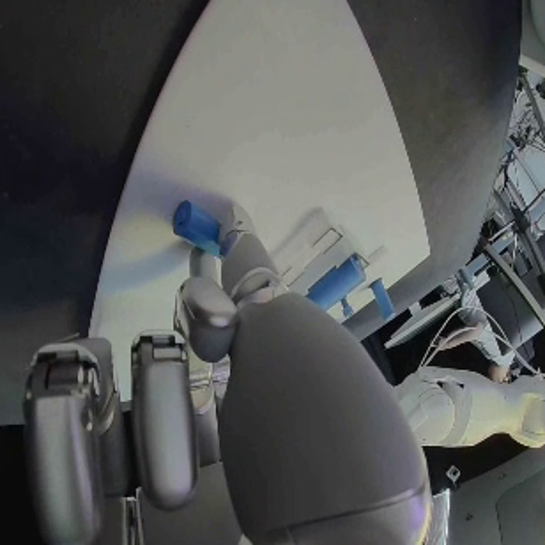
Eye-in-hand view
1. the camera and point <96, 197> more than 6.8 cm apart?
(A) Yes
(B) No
A
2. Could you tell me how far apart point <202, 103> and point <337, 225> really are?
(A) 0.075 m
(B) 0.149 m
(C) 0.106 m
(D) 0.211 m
C
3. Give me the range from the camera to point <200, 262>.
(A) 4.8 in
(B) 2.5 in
A
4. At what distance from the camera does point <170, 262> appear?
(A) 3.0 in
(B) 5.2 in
B
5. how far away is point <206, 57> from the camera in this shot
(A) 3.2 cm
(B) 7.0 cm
B
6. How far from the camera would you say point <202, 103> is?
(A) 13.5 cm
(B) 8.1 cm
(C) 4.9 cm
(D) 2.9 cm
B
